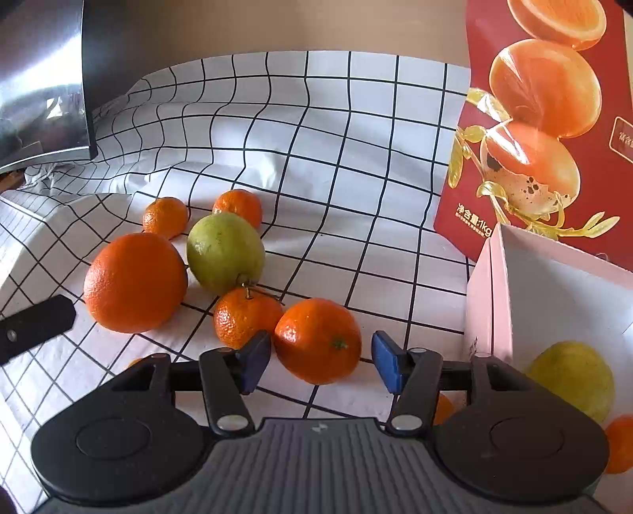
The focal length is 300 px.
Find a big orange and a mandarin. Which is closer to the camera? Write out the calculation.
Big orange: pixel (135, 284), depth ≈ 15.9 cm
Mandarin: pixel (240, 202), depth ≈ 24.9 cm
Compare the depths: 15.9 < 24.9
Closer to the camera: big orange
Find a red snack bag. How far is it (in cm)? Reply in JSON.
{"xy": [541, 155], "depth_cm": 15.4}
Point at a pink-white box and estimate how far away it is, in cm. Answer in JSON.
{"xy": [535, 293], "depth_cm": 18.6}
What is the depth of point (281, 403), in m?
0.159
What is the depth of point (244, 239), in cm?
19.2
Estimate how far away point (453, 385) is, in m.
0.084
